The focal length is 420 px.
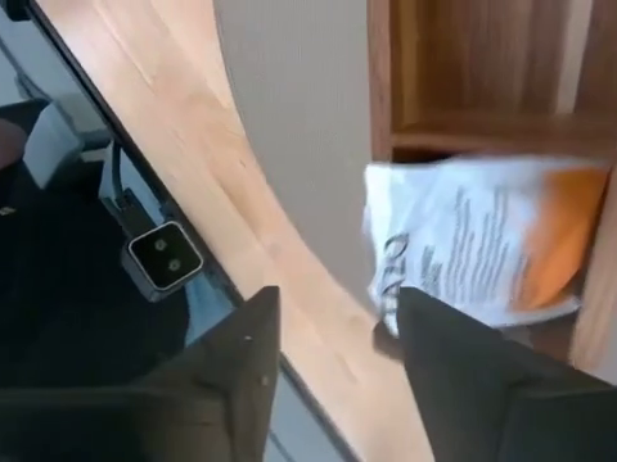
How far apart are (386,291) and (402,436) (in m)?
0.189

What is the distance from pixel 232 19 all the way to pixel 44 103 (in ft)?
7.648

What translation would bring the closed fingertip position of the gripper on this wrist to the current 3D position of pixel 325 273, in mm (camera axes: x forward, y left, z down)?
(152, -2, 8)

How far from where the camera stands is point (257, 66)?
221 mm

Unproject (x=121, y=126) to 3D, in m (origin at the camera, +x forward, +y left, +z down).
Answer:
(0.326, 0.147, -0.082)

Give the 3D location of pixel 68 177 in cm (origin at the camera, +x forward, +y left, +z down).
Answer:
(84.4, 49.2, -10.9)

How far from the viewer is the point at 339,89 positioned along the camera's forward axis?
7.79 inches

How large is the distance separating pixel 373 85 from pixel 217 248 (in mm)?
213

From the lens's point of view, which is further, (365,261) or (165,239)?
(165,239)

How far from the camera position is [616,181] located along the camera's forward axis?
0.354ft

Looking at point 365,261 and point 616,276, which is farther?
point 365,261

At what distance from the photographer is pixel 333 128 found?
209 millimetres

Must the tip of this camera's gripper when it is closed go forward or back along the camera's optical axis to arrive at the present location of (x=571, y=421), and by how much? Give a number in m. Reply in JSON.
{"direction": "back", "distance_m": 0.060}

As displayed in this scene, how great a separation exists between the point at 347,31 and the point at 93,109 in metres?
0.249

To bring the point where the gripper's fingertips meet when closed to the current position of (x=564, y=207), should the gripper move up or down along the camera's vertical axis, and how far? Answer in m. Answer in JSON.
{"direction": "up", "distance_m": 0.026}

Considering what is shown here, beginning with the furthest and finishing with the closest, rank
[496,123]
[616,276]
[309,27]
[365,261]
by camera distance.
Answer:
[365,261], [309,27], [496,123], [616,276]

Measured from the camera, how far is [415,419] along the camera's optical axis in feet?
0.880

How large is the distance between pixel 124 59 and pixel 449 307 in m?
0.287

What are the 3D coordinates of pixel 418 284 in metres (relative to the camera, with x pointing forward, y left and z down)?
(0.139, -0.036, 0.018)

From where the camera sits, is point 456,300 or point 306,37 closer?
point 456,300

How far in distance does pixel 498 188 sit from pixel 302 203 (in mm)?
129

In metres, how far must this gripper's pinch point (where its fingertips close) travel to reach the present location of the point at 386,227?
0.038

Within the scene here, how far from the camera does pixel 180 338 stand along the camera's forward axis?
0.634 meters

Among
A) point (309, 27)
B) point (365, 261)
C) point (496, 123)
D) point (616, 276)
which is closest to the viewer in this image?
point (616, 276)

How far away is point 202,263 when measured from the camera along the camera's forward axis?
12.38 inches

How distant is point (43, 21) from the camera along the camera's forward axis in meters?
0.329

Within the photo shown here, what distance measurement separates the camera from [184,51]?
0.820ft
